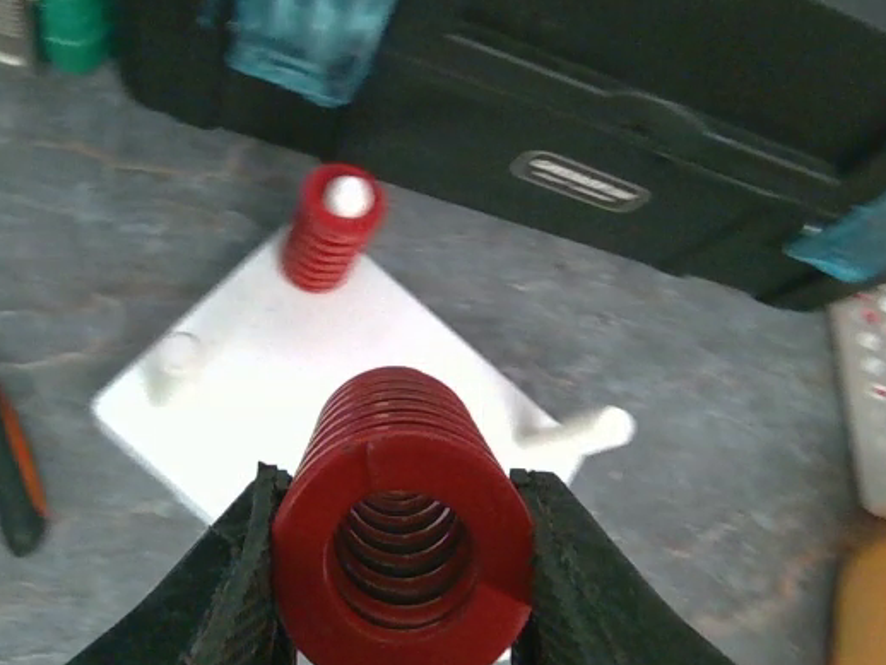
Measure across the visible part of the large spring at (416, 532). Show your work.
True span: about 2.9 cm
Edge pixels: (274, 532), (529, 532)
Span in pixels = 529 - 274 = 255 px
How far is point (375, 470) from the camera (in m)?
0.07
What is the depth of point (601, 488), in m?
0.30
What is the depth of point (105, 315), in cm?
25.9
